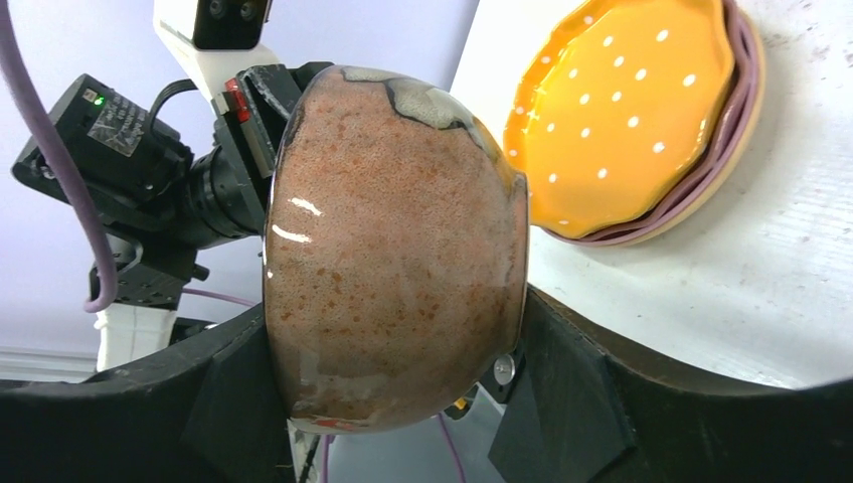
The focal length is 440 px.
- I'm curious, is the brown bowl seen at (395, 240) wider than 0.2 metres?
- No.
- Image question: is the brown bowl seen at (395, 240) up or down from the orange white-dotted scalloped plate seen at (623, 86)?
- Down.
- left or right: which way does the orange white-dotted scalloped plate seen at (623, 86) go to reach the brown bowl seen at (395, 240)?
- Left.
- The orange white-dotted scalloped plate seen at (623, 86) is the target. Does the brown bowl seen at (395, 240) need to go farther from the camera or closer to it to reach it? Answer with one word.
- Farther.
